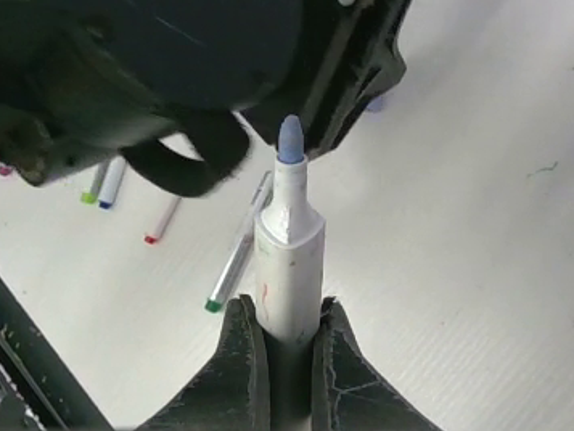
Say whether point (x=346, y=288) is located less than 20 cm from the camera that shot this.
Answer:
nope
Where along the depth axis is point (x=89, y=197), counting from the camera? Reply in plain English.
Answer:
Close to 46.0 cm.
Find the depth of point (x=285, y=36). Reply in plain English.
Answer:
It's about 14.5 cm away.
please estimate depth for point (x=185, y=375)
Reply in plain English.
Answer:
Close to 41.1 cm.
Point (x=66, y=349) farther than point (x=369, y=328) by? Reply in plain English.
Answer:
By about 9.2 cm.
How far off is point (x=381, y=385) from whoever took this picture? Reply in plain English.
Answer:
About 9.3 cm.
